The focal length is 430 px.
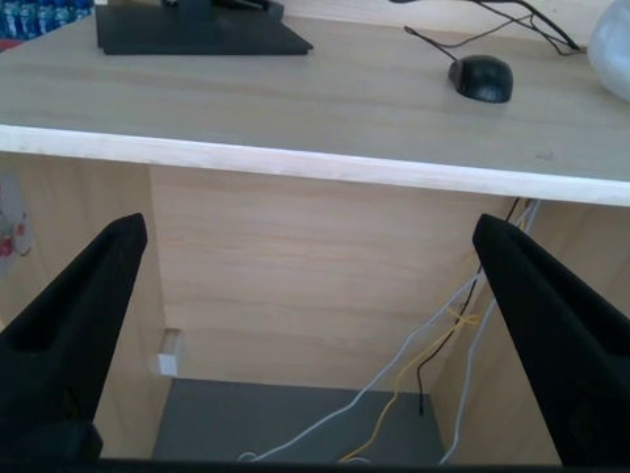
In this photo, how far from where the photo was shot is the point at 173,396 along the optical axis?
1056 millimetres

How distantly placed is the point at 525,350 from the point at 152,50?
16.02 inches

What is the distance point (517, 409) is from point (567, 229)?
0.349 metres

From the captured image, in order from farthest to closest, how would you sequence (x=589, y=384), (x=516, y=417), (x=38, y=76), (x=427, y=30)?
(x=516, y=417)
(x=427, y=30)
(x=38, y=76)
(x=589, y=384)

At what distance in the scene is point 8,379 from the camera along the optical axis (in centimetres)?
6.8

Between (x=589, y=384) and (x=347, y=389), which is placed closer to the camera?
(x=589, y=384)

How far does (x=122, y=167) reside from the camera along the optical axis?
0.602 meters

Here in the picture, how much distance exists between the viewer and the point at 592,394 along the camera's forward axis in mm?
85

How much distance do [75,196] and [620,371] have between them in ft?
1.635

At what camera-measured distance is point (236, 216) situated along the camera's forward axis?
810mm

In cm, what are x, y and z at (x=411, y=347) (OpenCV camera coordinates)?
(22.5, 26.7, 104.7)

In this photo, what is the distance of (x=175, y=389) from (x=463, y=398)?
698mm

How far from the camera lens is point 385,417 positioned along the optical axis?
109.2cm

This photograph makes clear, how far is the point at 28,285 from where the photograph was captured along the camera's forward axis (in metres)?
0.378

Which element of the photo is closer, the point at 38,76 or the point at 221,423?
the point at 38,76

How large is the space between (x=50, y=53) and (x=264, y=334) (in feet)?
2.536

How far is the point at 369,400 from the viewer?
3.658ft

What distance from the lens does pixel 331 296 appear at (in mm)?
955

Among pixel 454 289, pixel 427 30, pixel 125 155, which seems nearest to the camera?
pixel 125 155

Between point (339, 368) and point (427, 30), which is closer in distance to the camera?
point (427, 30)

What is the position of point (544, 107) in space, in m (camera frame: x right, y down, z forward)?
(0.206, -0.117, 0.410)

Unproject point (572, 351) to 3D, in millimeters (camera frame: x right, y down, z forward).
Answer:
(52, 23, 91)

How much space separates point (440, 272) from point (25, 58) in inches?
31.63
